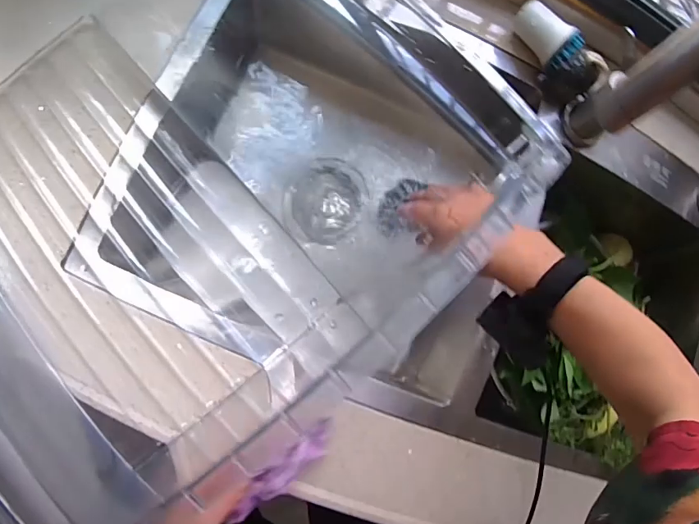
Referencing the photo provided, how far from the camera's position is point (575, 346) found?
37.2 centimetres

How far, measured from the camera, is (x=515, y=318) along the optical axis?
0.408m

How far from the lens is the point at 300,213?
59.8 centimetres

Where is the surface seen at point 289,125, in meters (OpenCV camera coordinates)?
(-0.075, -0.175, 0.629)

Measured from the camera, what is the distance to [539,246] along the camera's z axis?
0.394m

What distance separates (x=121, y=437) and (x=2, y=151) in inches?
12.16

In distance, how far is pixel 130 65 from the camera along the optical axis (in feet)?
1.467

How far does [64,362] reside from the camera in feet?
1.321

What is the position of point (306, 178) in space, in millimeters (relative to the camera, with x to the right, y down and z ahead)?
(-52, -102, 611)

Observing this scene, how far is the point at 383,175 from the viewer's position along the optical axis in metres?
0.623

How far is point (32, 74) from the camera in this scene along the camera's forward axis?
16.74 inches

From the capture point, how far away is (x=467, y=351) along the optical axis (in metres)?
0.515

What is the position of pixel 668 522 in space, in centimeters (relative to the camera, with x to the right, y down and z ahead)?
(19.0, 15.2, 21.9)
